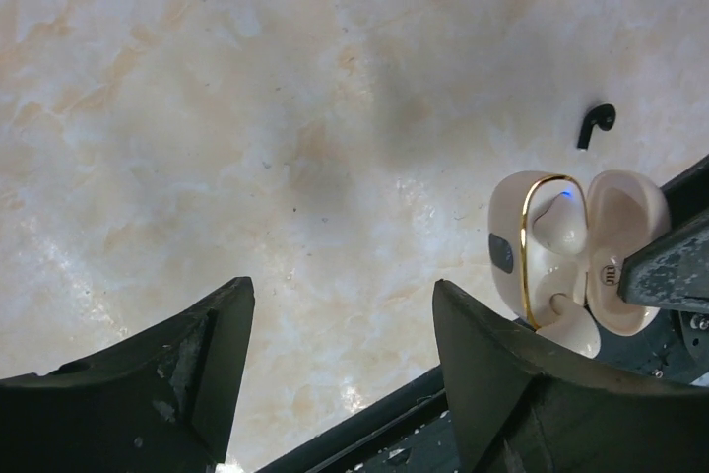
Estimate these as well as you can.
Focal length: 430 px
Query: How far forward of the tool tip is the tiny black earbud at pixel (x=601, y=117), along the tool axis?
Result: 15.5 centimeters
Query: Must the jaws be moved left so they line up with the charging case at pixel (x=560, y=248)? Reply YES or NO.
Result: NO
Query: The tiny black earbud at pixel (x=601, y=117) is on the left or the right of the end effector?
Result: Right
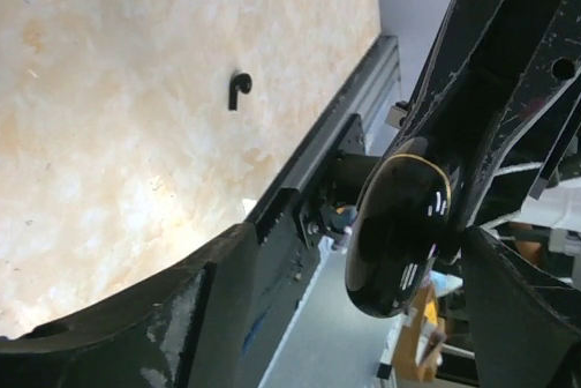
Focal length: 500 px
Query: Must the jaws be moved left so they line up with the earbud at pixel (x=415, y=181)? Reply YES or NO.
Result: NO
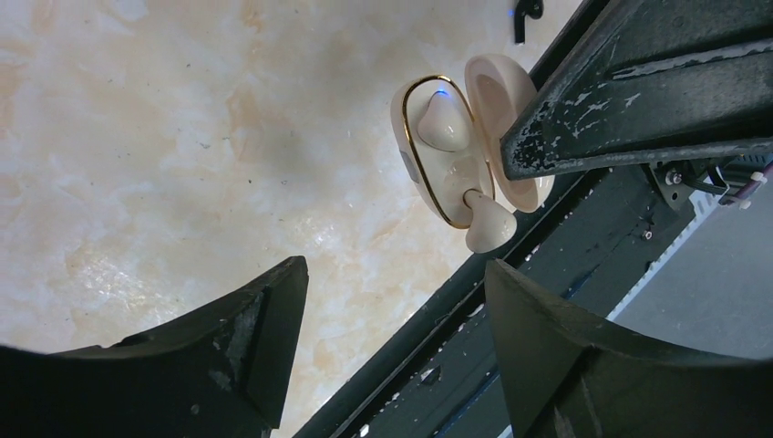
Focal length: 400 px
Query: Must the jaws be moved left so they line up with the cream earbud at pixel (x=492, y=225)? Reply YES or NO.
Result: NO
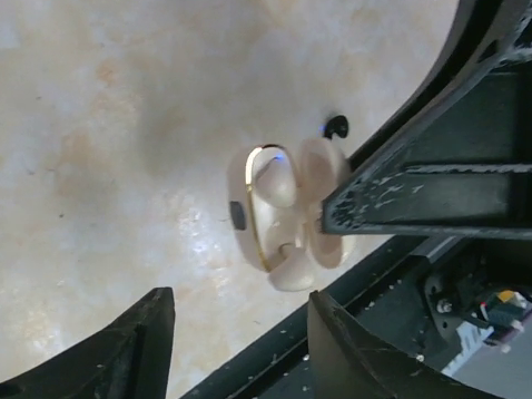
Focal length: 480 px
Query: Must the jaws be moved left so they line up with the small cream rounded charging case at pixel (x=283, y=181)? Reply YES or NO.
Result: NO
